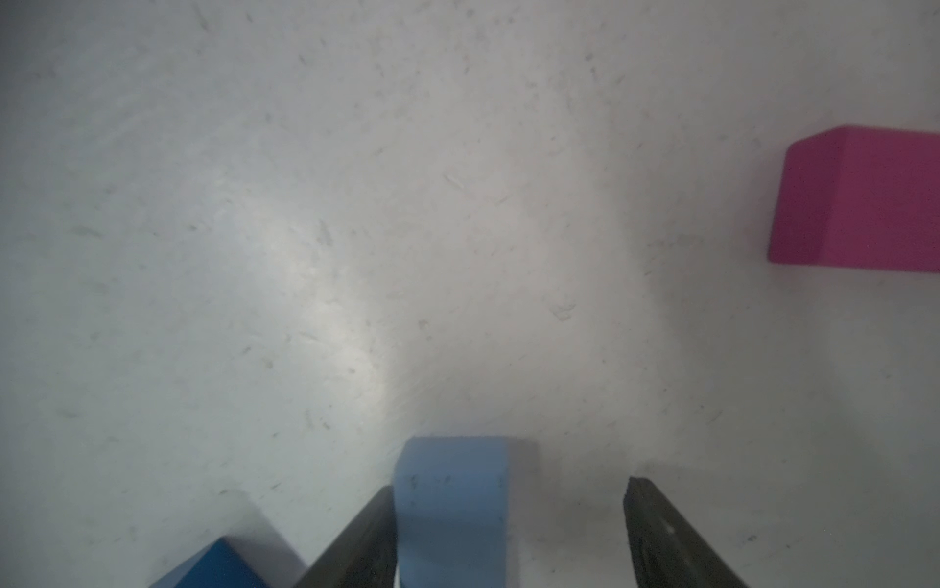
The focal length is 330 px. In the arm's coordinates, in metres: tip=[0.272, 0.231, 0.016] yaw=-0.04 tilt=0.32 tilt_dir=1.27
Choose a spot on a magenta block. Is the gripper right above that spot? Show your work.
Magenta block: pixel (859, 184)
Going straight down, the gripper lands at: (493, 489)
Offset right in the picture ≈ 0.076 m
Offset up in the picture ≈ 0.077 m
Picture right, in the arm's axes = (cos(yaw), sin(yaw)) = (cos(-0.04), sin(-0.04)) = (0.999, -0.040)
Picture up, in the arm's axes = (-sin(yaw), cos(yaw)) = (0.040, 0.999)
Move = offset right × picture right + offset up × picture up = 0.076 × (0.999, -0.040) + 0.077 × (0.040, 0.999) = (0.079, 0.074) m
Target = tip + move = (0.272, 0.231) + (0.079, 0.074) = (0.351, 0.305) m
Distance to move = √(0.079² + 0.074²) = 0.108 m
Lined up (within 0.02 m)? 0.108 ≥ 0.02, so no
